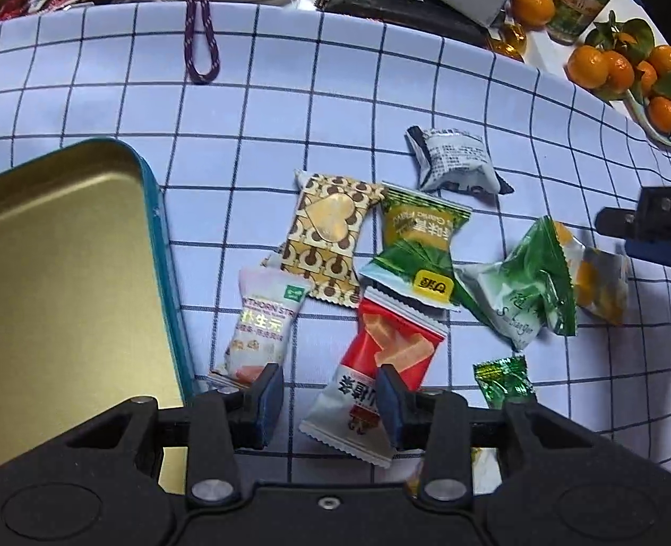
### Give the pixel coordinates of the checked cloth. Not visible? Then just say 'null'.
(380, 73)

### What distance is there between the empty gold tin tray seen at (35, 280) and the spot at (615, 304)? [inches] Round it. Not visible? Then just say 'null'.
14

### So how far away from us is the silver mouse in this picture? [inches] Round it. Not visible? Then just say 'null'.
null

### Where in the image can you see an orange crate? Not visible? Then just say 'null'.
null

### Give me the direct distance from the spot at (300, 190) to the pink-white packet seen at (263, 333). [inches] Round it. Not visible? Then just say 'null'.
3

